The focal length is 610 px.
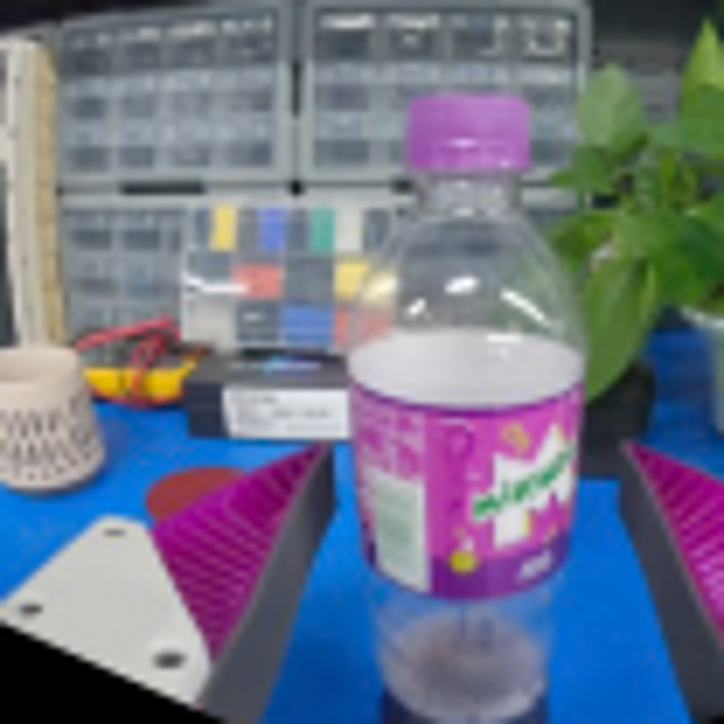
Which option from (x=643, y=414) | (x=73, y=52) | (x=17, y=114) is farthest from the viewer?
(x=73, y=52)

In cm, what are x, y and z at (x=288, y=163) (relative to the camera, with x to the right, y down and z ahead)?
(-7.2, -18.1, 54.7)

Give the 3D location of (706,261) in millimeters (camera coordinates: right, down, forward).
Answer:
(185, -48, 290)

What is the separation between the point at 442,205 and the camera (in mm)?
135

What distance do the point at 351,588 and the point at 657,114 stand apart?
2.128ft

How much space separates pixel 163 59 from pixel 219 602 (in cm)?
57.3

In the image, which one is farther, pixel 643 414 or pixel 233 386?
pixel 233 386

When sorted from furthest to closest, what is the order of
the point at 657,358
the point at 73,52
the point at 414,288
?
the point at 657,358 → the point at 73,52 → the point at 414,288

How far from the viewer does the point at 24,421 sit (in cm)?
36.2

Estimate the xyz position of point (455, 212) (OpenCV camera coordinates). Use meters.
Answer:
(0.021, -0.034, 0.135)

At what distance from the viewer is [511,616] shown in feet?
0.492

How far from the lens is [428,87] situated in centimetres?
51.7

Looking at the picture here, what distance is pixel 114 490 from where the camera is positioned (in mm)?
414

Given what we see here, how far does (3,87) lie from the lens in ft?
1.784

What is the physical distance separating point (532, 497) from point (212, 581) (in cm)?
7.4

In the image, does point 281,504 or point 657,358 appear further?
point 657,358

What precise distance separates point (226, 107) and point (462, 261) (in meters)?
0.490

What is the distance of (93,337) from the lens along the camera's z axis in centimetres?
56.4

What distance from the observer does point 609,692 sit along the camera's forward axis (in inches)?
8.91

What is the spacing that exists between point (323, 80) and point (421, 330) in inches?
18.30

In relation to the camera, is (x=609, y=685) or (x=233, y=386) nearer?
(x=609, y=685)

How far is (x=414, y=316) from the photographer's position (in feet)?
0.432

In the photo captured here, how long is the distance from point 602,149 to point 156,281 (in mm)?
453
